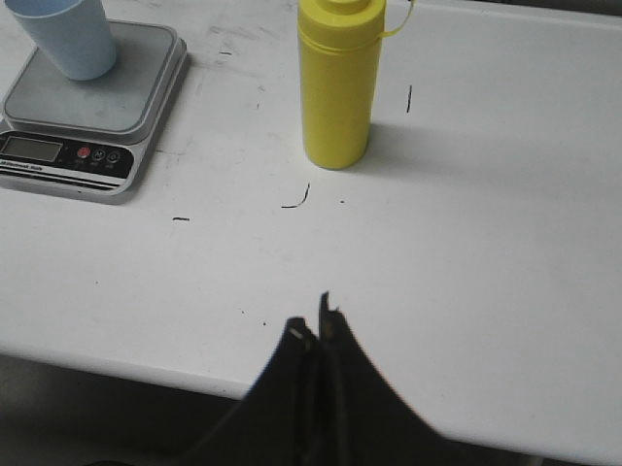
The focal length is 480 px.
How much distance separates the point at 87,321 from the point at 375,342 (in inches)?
9.01

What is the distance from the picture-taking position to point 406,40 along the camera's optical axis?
54.1 centimetres

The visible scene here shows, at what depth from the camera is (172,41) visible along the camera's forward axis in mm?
491

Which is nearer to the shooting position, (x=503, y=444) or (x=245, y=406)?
(x=245, y=406)

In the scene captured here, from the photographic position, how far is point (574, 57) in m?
0.523

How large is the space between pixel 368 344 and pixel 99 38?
13.99 inches

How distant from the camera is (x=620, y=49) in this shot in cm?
52.9

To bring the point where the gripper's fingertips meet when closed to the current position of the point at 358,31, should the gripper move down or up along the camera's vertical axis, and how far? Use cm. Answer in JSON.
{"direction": "up", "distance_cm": 15.8}

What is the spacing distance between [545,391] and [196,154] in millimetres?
358

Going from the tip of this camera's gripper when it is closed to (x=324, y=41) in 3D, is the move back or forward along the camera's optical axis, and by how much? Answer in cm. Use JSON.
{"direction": "forward", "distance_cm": 20.8}

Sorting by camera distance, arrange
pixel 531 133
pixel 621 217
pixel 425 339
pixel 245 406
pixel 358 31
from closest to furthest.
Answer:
pixel 245 406, pixel 358 31, pixel 425 339, pixel 621 217, pixel 531 133

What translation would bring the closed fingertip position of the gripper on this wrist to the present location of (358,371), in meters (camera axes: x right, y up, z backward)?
(0.006, 0.005, 0.031)

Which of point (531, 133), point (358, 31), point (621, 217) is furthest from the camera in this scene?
point (531, 133)

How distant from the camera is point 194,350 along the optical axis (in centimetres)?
37.2

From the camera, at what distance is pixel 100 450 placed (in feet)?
2.908

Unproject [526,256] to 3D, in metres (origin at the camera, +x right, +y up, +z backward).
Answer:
(0.184, -0.030, -0.407)

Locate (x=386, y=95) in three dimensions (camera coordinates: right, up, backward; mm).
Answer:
(82, 132, -501)

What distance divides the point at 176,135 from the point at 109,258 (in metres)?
0.141

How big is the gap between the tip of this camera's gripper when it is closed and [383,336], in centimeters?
27.1

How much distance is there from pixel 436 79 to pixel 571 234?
0.686ft

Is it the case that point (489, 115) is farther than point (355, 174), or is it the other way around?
point (489, 115)

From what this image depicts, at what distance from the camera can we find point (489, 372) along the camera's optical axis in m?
0.360

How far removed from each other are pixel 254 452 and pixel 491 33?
579 mm

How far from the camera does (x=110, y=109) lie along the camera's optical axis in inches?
17.63

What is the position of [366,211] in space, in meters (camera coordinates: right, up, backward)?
(0.053, 0.010, -0.433)

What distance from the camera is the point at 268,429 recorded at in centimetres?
6.9

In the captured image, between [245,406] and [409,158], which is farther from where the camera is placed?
[409,158]
